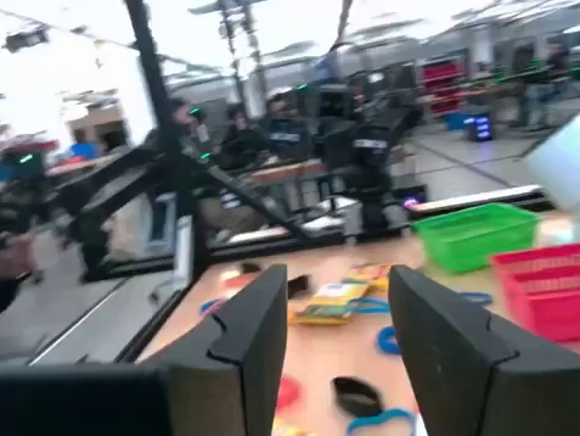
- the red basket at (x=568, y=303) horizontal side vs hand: right
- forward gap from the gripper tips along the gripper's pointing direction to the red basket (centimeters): 22.1
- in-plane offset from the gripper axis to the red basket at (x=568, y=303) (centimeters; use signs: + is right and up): [23.6, -15.2]
